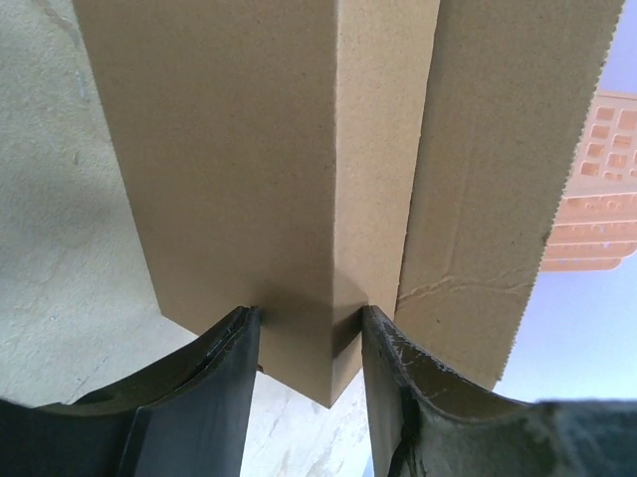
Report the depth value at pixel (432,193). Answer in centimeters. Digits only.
14.6
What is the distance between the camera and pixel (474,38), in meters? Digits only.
0.125
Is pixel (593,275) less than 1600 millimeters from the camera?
Yes.
